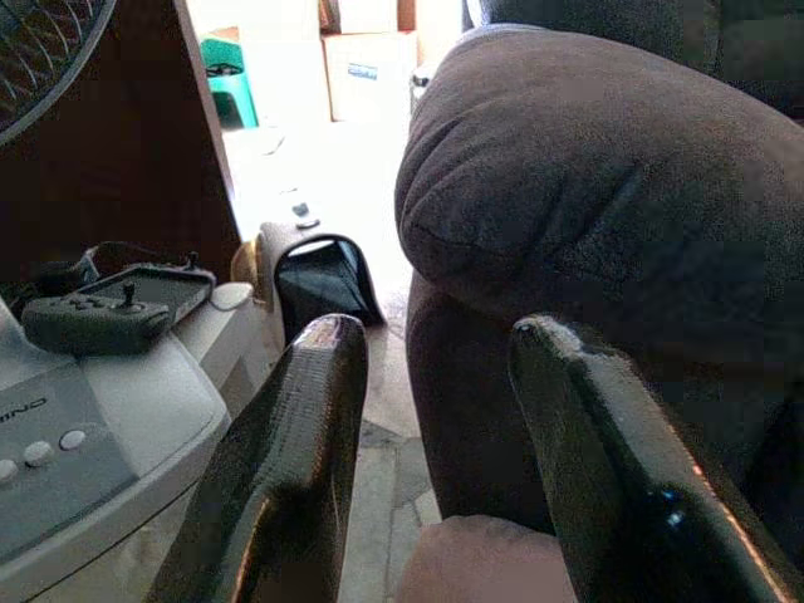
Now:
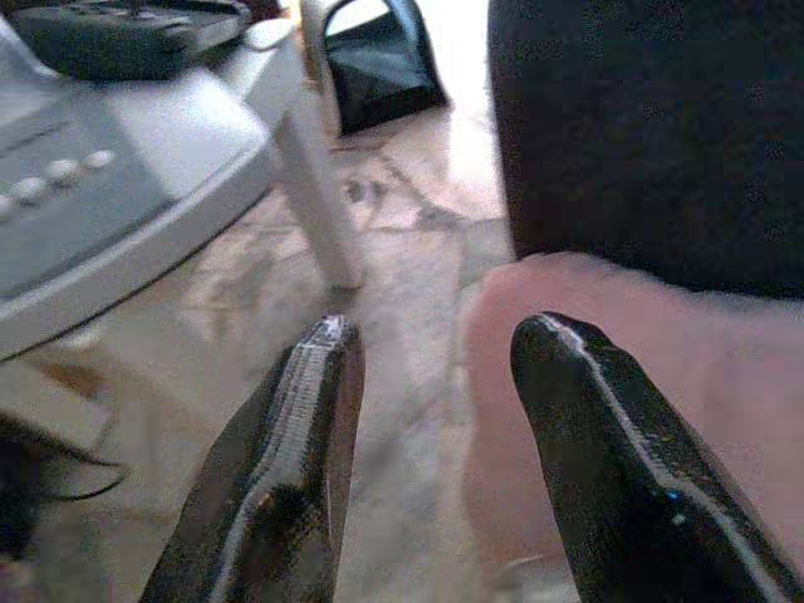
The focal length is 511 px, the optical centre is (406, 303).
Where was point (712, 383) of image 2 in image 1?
out of view
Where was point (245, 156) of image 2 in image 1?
[206, 431]
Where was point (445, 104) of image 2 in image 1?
[382, 325]
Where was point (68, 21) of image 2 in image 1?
[67, 315]
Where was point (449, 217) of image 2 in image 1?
[383, 435]
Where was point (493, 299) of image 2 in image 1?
[419, 558]
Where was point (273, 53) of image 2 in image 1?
[234, 313]
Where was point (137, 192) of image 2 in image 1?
[104, 471]
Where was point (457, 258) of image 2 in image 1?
[391, 477]
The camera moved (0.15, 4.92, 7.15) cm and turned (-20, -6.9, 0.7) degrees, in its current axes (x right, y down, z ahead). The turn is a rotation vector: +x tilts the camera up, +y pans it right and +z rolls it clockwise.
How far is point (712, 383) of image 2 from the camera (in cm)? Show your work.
Same point in image 1: out of view, so can't triangulate
Depth ≈ 27.7 cm
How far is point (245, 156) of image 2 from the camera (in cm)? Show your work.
Same point in image 1: (206, 431)
Lens distortion: small
With the camera's turn undone = (206, 431) rotated by (20, 6.9, -0.7) degrees = (279, 250)
Disparity in y = 250 - 156 = 94 px
Pixels from centre = 250 - 303 = -53 px
Depth = (focal length · move down - pixels from centre · move ahead) / disparity = (511 · 4.92 - (-53) · 7.15) / 94 = (2514.12 - (-378.95)) / 94 = 2893.07 / 94 = 30.8 cm
